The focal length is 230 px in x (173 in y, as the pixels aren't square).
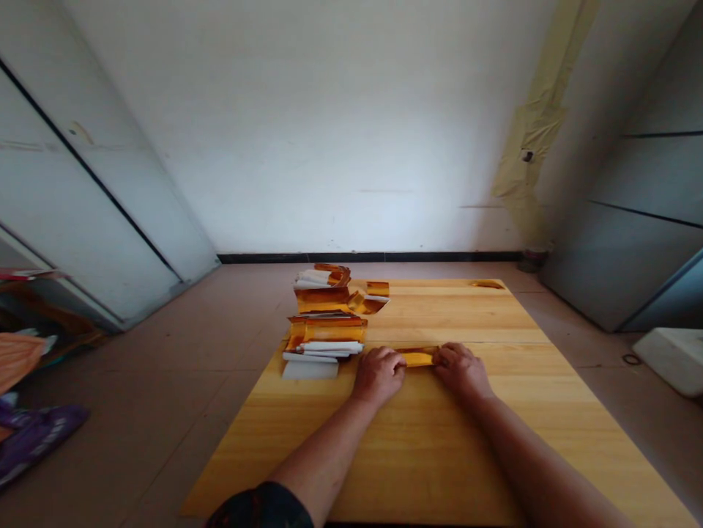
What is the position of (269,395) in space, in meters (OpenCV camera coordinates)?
(-0.137, 0.301, 0.435)

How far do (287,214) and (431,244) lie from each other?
1.097m

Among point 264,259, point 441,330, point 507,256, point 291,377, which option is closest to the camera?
point 291,377

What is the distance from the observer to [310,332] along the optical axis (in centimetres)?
53.8

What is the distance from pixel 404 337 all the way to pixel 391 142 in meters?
1.504

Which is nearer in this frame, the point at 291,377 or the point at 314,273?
the point at 291,377

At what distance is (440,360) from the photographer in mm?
426

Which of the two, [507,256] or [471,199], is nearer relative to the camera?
[471,199]

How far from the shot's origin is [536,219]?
4.557ft

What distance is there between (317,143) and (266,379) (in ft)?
5.102

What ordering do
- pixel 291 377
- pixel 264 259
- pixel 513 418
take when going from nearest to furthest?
pixel 513 418
pixel 291 377
pixel 264 259

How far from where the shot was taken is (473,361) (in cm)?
38.4

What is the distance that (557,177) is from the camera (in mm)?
1171

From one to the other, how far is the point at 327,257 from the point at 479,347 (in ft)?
5.260

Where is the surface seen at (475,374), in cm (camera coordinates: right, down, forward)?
(20.5, 24.4, 35.8)

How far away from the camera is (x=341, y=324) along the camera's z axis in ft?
1.752

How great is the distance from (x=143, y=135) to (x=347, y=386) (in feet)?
5.862

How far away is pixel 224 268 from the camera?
92.93 inches

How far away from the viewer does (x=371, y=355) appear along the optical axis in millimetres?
435

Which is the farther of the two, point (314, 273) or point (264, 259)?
point (264, 259)

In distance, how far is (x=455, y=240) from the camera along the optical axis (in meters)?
1.699

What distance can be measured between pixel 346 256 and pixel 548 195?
1538mm

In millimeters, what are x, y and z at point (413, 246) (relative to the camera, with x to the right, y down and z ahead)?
(496, -192, 1783)
